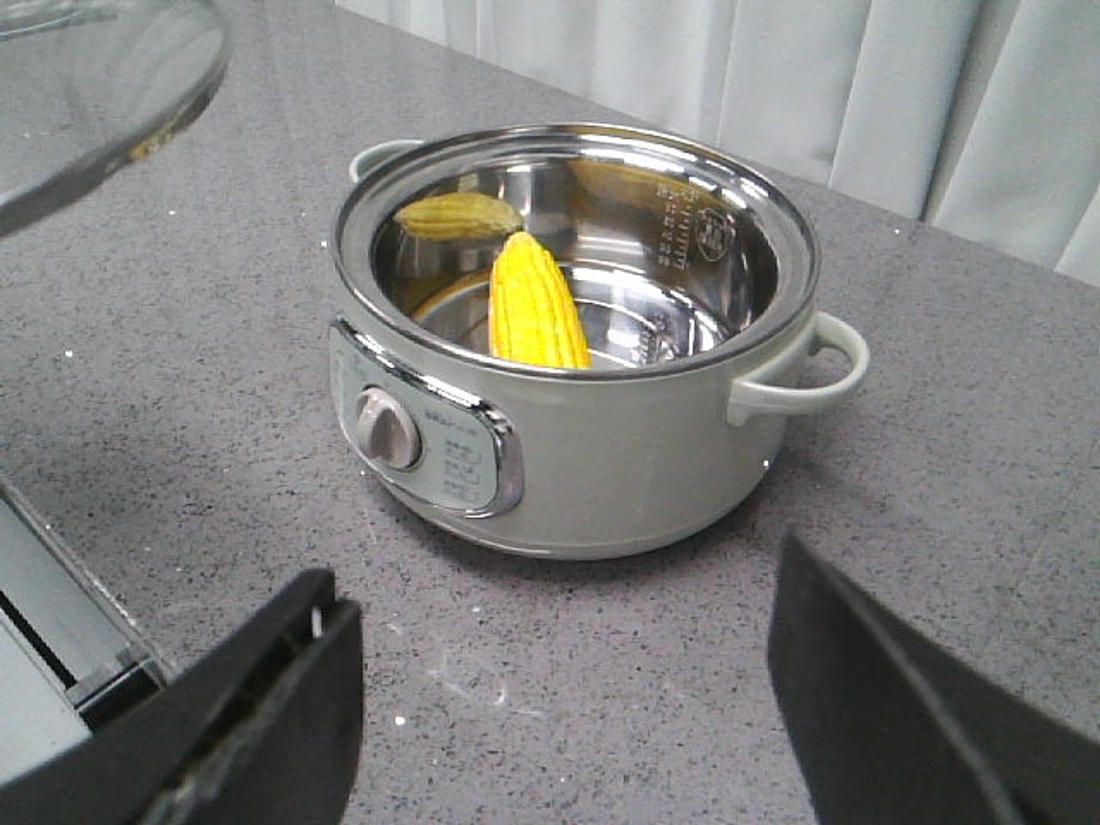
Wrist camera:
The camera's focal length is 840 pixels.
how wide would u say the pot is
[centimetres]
~24.2 cm.

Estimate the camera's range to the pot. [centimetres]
~50.0 cm.

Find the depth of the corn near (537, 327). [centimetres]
~42.8 cm.

